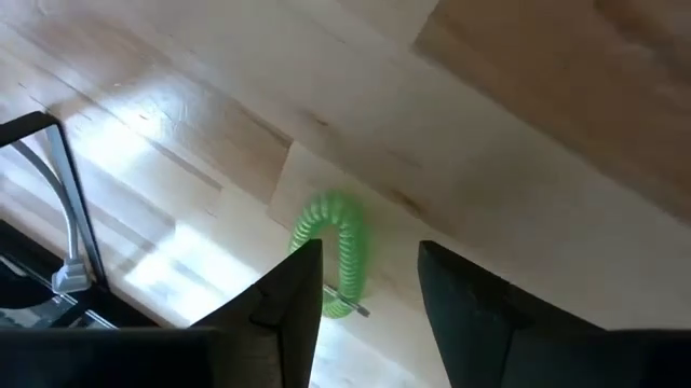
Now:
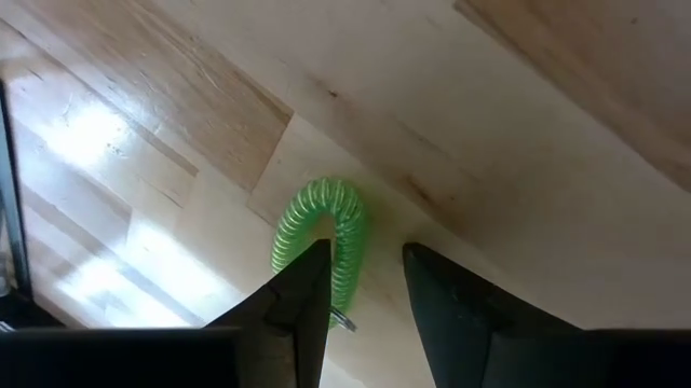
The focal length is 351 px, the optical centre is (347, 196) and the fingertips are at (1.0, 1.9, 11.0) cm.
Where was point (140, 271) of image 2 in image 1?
[189, 267]
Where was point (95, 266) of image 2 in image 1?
[153, 263]
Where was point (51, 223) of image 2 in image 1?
[113, 230]
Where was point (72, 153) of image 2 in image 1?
[122, 176]
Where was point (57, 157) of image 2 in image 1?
[111, 180]
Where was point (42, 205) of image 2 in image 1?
[105, 216]
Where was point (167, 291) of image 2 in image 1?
[212, 282]
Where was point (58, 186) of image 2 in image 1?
[115, 202]
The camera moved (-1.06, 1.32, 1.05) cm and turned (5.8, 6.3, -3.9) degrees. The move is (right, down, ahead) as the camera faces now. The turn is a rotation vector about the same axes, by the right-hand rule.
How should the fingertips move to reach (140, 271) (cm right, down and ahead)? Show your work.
Same point in image 1: (189, 267)
Lens distortion: small
With the camera's turn undone = (189, 267) rotated by (-5.8, -6.3, 3.9) degrees = (129, 297)
Shift in y = 297 - 271 = 26 px
Pixels from centre = 297 - 196 = 101 px
Depth = (focal length × move down - pixels from centre × move ahead) / shift = (351 × 1.32 - 101 × 1.05) / 26 = (463.32 - 106.05) / 26 = 357.27 / 26 = 13.7 cm
Right of the camera = (x - centre x) × depth / focal length = (140 - 347) × 13.7 / 351 = -8.1 cm
Down from the camera = (y - centre y) × depth / focal length = (271 - 196) × 13.7 / 351 = 2.9 cm
From the fingertips = (right, down, depth) - fingertips = (-8.1, 2.9, 13.7) - (1.0, 1.9, 11.0) = (-9.1, 1.0, 2.7) cm
Between the fingers? no
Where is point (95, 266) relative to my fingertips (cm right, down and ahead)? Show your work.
Same point in image 1: (153, 263)
Lens distortion: small
With the camera's turn undone = (153, 263) rotated by (-5.8, -6.3, 3.9) degrees = (88, 291)
Shift in y = 291 - 266 = 25 px
Pixels from centre = 291 - 196 = 95 px
Depth = (focal length × move down - pixels from centre × move ahead) / shift = (351 × 1.32 - 95 × 1.05) / 25 = (463.32 - 99.75) / 25 = 363.57 / 25 = 14.5 cm
Right of the camera ≈ -10.6 cm
Down from the camera ≈ 3.0 cm
From the fingertips = (right, down, depth) - fingertips = (-10.6, 3.0, 14.5) - (1.0, 1.9, 11.0) = (-11.6, 1.1, 3.5) cm
Between the fingers? no
